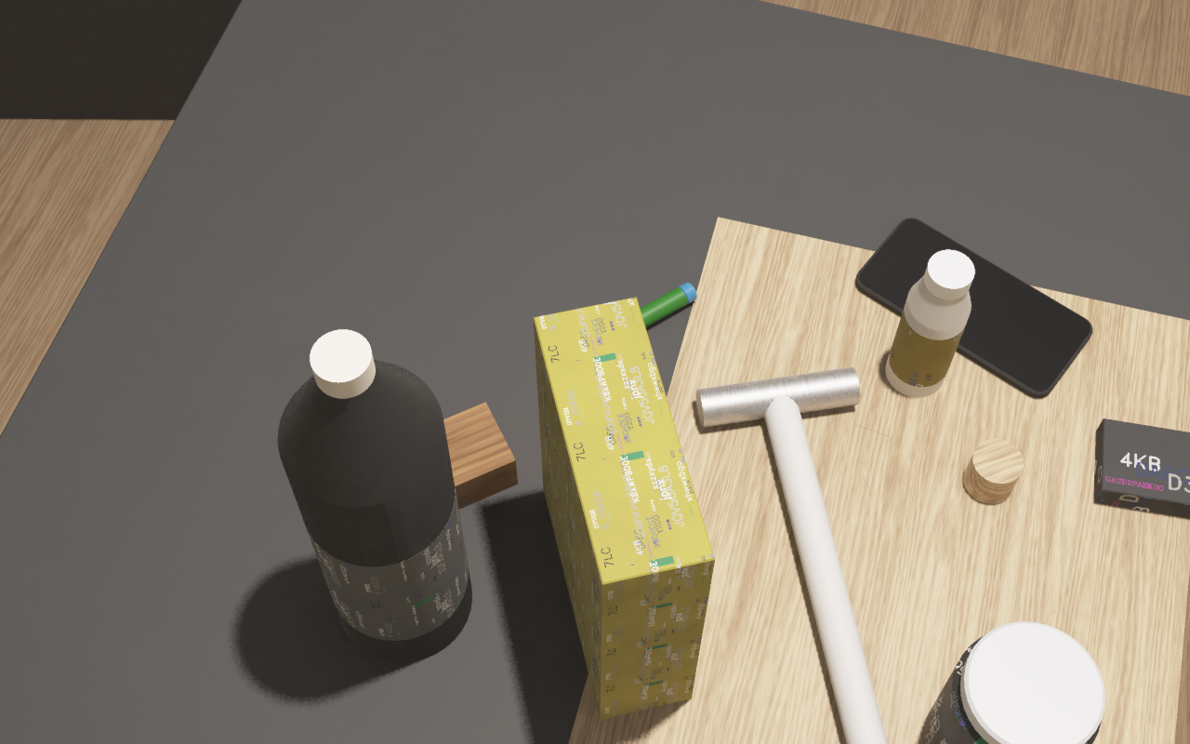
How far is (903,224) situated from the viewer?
117.9 centimetres

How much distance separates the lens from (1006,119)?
4.076 ft

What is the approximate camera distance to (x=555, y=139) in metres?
1.232

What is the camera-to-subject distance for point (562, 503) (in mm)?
943

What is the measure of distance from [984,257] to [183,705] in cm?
64.8

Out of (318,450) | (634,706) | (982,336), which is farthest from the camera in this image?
(982,336)

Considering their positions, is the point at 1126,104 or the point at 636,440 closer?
the point at 636,440

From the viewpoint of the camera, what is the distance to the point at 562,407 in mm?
857

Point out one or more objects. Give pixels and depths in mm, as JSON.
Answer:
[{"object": "box", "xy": [621, 507], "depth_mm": 828}, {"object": "phone", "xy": [1000, 314], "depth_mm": 1139}]

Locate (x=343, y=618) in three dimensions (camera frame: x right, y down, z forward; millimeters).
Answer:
(-158, 155, 992)

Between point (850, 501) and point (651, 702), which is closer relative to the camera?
point (651, 702)

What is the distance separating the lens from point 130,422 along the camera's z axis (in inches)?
43.49

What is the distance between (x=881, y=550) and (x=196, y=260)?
539 mm

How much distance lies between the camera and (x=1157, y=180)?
1.213 meters

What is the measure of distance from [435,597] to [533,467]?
0.538 feet

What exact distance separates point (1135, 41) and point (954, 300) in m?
1.501

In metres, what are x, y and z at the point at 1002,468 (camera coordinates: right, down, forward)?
(0.271, 0.064, 1.052)

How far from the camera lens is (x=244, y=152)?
1224 millimetres
